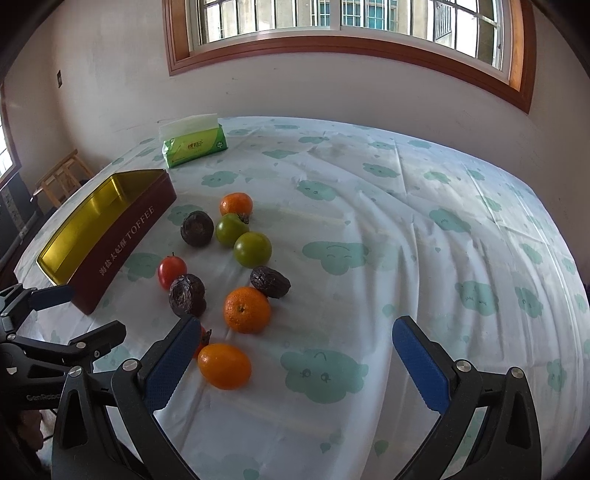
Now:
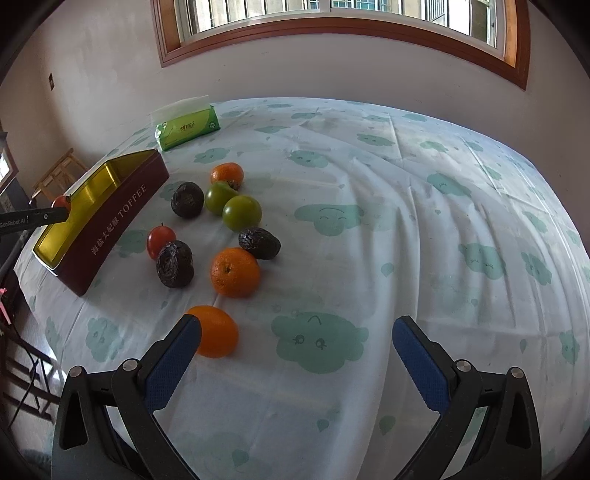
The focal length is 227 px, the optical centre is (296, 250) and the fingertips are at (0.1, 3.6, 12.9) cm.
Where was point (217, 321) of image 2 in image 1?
[230, 356]
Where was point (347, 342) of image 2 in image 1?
[349, 376]
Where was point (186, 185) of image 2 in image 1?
[197, 214]
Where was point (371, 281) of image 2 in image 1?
[373, 321]
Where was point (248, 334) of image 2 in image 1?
[259, 368]
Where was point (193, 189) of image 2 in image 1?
[204, 219]
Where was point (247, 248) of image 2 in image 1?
[260, 288]
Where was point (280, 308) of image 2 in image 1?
[289, 344]
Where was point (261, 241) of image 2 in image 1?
[273, 283]
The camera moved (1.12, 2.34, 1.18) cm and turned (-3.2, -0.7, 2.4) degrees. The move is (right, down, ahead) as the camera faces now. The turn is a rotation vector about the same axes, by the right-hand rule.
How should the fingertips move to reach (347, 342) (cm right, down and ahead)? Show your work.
In image 1: (349, 376)
Lens distortion: too large to triangulate
Estimated depth ≈ 14.4 cm
Right of the camera ≈ 3.5 cm
Down from the camera ≈ 6.3 cm
Offset = (right, down, depth) - fingertips = (3.5, 6.3, 14.4) - (0.1, 3.6, 12.9) = (3.4, 2.7, 1.5) cm
Between the fingers? no
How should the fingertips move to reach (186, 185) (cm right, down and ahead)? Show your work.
In image 1: (197, 214)
Lens distortion: too large to triangulate
Estimated depth ≈ 22.5 cm
Right of the camera ≈ -12.2 cm
Down from the camera ≈ -7.2 cm
Offset = (right, down, depth) - fingertips = (-12.2, -7.2, 22.5) - (0.1, 3.6, 12.9) = (-12.3, -10.8, 9.6) cm
Between the fingers? no
